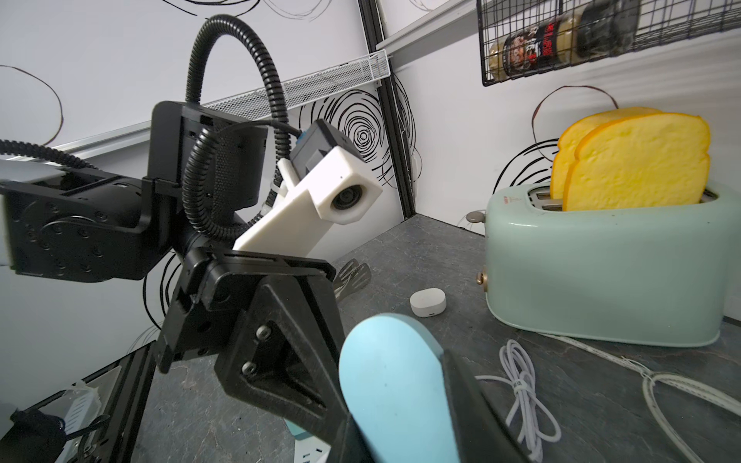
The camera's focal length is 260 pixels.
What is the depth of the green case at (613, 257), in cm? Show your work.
Physical span ≈ 14.7 cm
Edge pixels: (613, 210), (613, 340)
Apparent span = 340 - 210 = 130 px
Depth = focal length · physical span / apparent span = 260 · 14.7 / 130 = 29.4 cm
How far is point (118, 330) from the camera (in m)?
0.545
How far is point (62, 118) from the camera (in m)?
0.446
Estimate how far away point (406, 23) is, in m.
0.595
